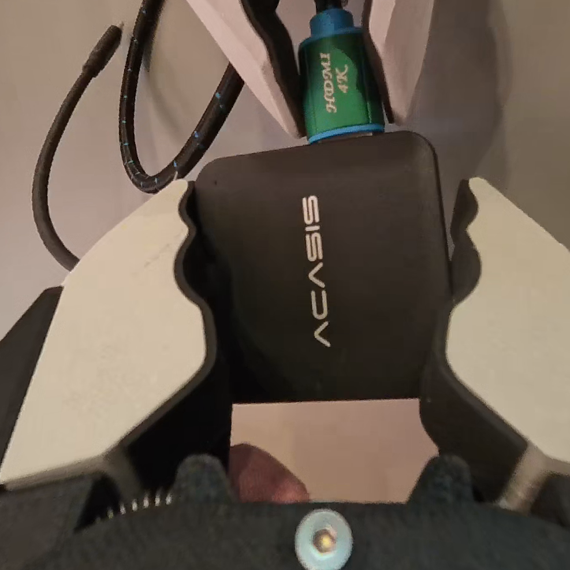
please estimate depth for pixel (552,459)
2.4 inches
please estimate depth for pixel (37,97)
10.3 inches
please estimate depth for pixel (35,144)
10.6 inches
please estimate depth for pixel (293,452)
8.8 inches
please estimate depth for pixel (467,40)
5.6 inches
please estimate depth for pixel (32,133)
10.6 inches
